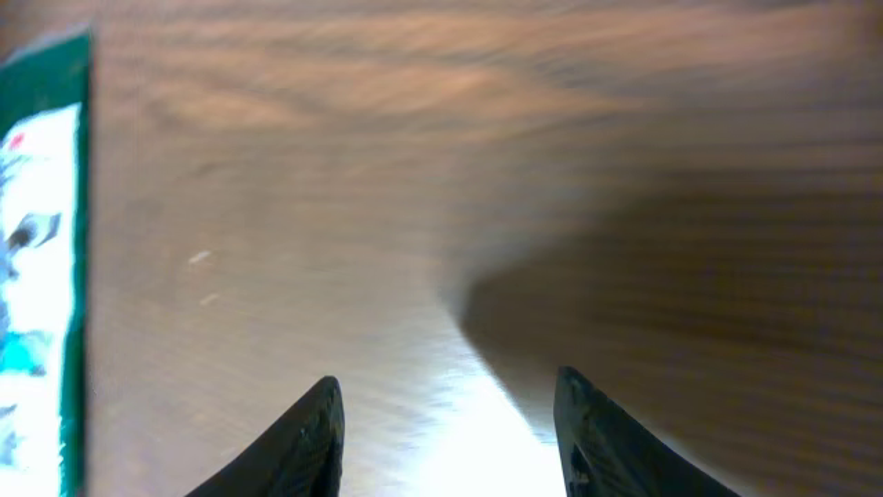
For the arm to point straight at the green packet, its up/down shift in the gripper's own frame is 0.06 m up.
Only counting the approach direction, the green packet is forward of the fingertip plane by 0.18 m.
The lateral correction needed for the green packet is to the left.
